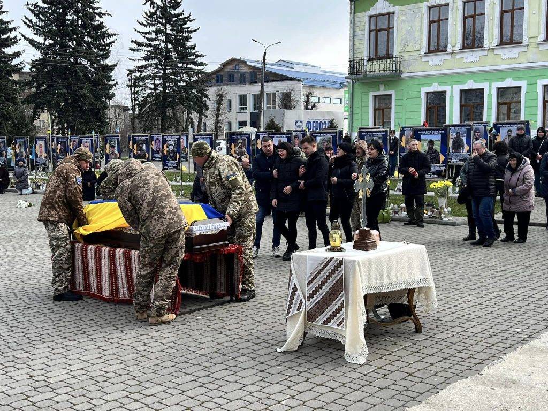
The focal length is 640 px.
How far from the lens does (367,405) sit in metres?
4.54

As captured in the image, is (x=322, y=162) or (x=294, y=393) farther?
(x=322, y=162)

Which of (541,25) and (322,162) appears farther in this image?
(541,25)

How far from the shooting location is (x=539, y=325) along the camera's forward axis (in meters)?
6.56

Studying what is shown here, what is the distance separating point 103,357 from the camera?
5773mm

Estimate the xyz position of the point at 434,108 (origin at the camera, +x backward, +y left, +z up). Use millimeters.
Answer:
(-31812, -8014, 4814)

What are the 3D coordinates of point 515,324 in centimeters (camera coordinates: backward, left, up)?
(-662, -250, -123)

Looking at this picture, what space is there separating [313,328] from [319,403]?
1269mm

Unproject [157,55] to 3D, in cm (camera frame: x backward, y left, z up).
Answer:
(-5300, 971, 1246)

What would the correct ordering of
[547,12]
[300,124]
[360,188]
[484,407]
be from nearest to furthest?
[484,407]
[360,188]
[547,12]
[300,124]

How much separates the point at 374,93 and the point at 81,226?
2766cm

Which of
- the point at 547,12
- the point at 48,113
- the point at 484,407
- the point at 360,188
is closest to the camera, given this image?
the point at 484,407

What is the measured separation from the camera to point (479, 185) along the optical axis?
460 inches

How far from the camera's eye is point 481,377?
4887 millimetres

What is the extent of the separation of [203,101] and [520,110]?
3223 centimetres

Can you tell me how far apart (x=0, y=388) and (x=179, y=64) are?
165 ft

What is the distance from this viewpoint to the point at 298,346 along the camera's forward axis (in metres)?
5.86

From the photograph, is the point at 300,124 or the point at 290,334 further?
the point at 300,124

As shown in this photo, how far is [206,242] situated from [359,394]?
3180mm

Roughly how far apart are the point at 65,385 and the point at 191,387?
102 cm

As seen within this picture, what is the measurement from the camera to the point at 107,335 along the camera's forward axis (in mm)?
6492

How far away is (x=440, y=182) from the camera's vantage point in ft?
49.9

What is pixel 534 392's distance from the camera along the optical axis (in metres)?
4.58
